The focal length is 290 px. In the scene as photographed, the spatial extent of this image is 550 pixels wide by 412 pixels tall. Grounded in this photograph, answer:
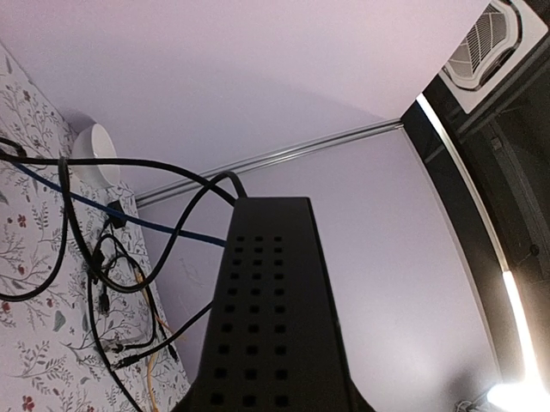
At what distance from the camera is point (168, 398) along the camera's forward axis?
470 millimetres

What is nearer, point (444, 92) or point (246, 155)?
point (246, 155)

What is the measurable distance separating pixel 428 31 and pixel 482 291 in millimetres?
2453

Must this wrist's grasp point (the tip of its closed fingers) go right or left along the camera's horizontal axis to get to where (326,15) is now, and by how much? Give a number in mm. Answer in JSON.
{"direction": "right", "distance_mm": 94}

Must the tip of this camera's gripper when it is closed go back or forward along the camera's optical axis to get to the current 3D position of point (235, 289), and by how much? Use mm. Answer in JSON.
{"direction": "back", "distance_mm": 27}

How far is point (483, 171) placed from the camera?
7.000 feet

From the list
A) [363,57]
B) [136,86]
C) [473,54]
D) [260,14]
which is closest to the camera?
[260,14]

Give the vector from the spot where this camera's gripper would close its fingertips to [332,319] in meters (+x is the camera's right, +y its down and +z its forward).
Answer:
(0.012, -0.027, -0.036)

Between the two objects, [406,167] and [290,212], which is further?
[406,167]

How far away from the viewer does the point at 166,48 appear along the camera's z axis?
1.306 ft

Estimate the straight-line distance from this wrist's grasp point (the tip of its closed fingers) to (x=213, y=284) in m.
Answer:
0.735

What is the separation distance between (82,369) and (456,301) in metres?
1.028

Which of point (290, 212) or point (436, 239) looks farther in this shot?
point (436, 239)

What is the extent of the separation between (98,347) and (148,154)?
1.524ft

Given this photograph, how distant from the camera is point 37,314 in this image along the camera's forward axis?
22.9 cm

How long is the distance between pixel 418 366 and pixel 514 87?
2.003 meters

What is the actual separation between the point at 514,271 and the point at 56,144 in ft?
8.293

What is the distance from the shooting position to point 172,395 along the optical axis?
1.617 feet

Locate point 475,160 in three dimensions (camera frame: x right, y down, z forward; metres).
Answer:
(1.802, -0.371, 2.151)

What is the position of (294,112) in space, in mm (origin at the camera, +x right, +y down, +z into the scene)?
(56, -230, 723)

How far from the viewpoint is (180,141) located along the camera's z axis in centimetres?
65.8

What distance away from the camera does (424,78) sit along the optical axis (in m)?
0.751

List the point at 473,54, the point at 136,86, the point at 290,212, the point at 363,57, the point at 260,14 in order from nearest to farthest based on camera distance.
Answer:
the point at 290,212
the point at 260,14
the point at 136,86
the point at 363,57
the point at 473,54

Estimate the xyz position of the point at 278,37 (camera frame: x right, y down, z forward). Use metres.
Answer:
(0.010, -0.291, 0.462)

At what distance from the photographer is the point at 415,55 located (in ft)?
2.040

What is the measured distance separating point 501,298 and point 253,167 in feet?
8.050

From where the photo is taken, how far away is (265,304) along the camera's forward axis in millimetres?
62
